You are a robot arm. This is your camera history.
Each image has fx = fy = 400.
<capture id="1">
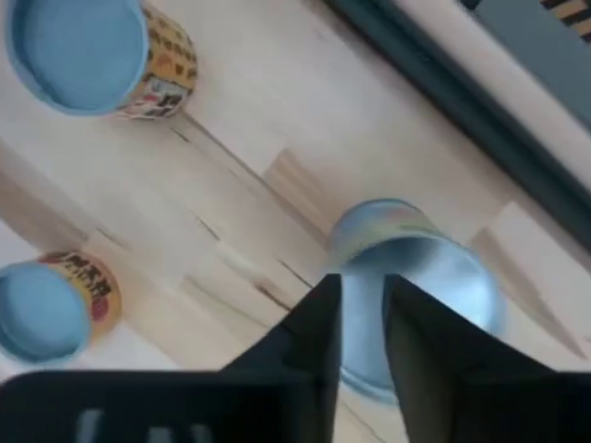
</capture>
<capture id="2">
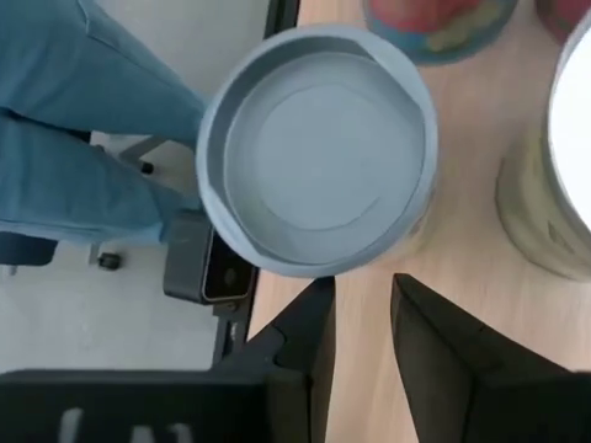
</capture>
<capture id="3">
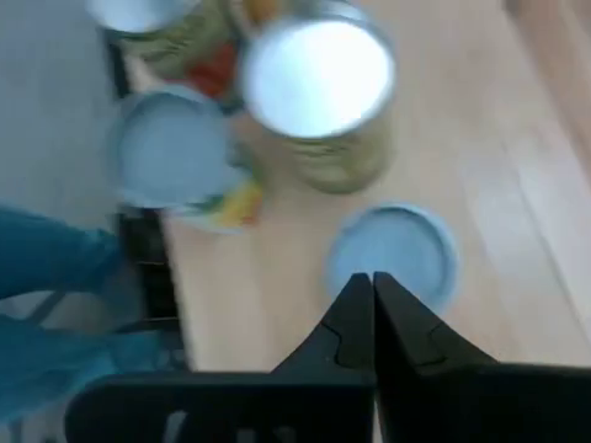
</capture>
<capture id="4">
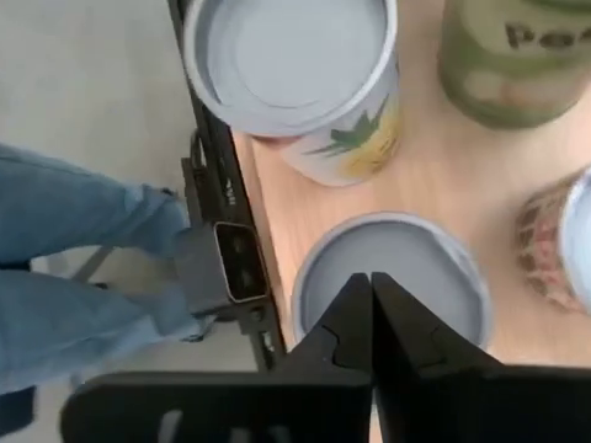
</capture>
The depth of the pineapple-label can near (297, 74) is 12.0 cm.
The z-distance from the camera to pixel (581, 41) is 10.1 cm.
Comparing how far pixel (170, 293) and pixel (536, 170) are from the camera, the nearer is pixel (536, 170).
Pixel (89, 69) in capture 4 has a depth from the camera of 131.5 cm.
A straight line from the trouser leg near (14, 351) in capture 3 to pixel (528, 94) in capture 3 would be 82.6 cm long.
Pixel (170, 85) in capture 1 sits 20.8 cm from the camera.
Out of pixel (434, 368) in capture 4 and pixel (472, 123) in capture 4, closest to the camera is pixel (434, 368) in capture 4.
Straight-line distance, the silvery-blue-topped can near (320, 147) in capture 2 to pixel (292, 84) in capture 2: 1.9 cm.
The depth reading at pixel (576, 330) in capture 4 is 16.2 cm.
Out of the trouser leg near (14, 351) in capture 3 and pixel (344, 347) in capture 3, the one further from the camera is the trouser leg near (14, 351) in capture 3.
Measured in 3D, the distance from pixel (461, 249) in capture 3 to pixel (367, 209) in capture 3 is 8.2 cm.
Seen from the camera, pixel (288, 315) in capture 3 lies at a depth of 26.0 cm.
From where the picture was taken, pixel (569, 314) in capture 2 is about 14.8 cm away.
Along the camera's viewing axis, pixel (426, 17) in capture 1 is 19.8 cm out.
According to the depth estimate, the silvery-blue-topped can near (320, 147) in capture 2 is 10.2 cm from the camera.
